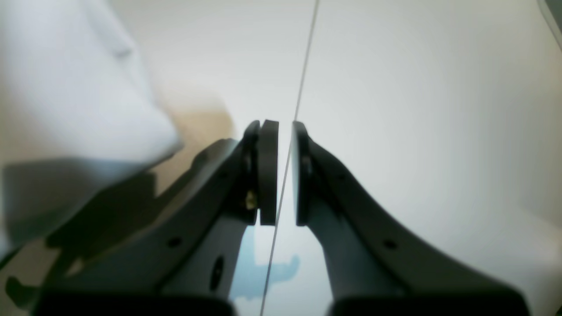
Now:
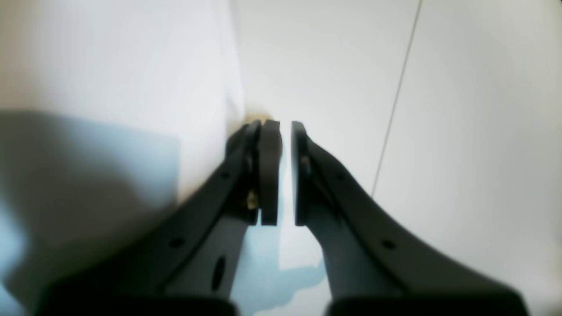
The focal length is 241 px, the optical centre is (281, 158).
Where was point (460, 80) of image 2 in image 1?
[379, 73]
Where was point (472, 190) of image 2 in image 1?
[407, 174]
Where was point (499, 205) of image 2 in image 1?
[441, 184]
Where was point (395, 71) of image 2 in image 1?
[302, 75]
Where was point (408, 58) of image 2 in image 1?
[316, 60]
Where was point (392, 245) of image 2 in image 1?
on the gripper
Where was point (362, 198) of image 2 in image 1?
on the gripper
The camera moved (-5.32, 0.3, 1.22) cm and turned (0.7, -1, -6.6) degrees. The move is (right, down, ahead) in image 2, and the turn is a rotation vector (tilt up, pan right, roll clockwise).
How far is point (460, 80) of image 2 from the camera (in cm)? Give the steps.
Same point in image 1: (379, 73)
Lens distortion: small
Corrected for the turn = (379, 73) rotated by (-0.7, 1, 6.6) degrees = (393, 88)
Disparity in x = 393 − 460 = -67 px
Pixels from centre = 393 − 281 = 112 px
Depth = (focal length × move right − pixels from centre × move ahead) / disparity = (241 × (-5.32) − 112 × 1.22) / (-67) = (-1282.12 − 136.64) / (-67) = -1418.76 / (-67) = 21.2 cm
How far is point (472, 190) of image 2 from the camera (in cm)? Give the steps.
Same point in image 1: (407, 174)
Lens distortion: small
Corrected for the turn = (407, 174) rotated by (-0.7, 1, 6.6) degrees = (410, 192)
Disparity in x = 410 − 472 = -62 px
Pixels from centre = 410 − 281 = 129 px
Depth = (focal length × move right − pixels from centre × move ahead) / disparity = (241 × (-5.32) − 129 × 1.22) / (-62) = (-1282.12 − 157.38) / (-62) = -1439.5 / (-62) = 23.2 cm
